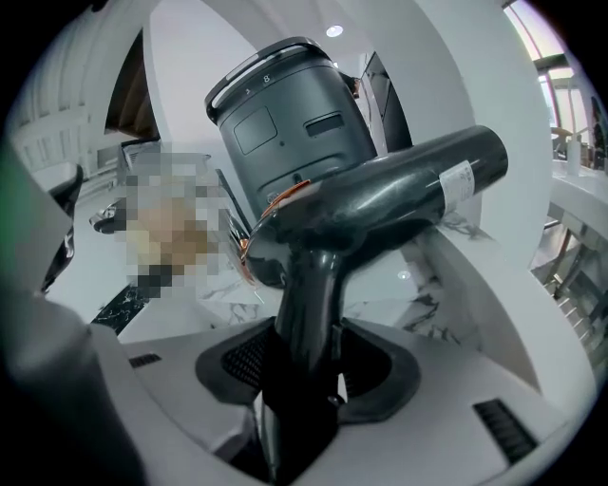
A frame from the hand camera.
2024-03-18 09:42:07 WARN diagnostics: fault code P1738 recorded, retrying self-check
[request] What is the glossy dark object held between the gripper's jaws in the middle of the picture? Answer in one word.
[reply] Hairdryer
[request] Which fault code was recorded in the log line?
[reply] Fault code P1738
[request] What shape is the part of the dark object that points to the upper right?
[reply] It is shaped like a cylinder.
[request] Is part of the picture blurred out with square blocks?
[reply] Yes, an area on the left is pixelated.
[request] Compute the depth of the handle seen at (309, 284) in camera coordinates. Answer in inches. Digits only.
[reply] 3.8
